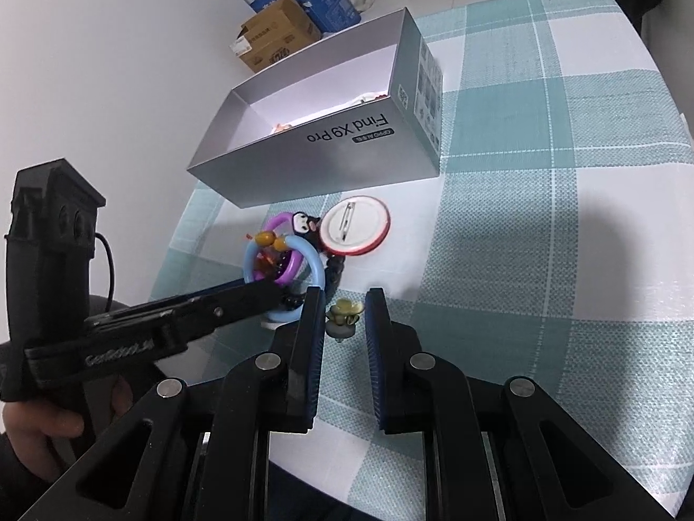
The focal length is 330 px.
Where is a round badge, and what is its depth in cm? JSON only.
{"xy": [356, 225], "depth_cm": 19.2}
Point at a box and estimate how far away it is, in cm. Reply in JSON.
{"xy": [338, 143], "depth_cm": 17.5}
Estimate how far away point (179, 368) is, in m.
0.224
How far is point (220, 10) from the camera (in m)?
1.055
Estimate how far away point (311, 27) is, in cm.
108.0
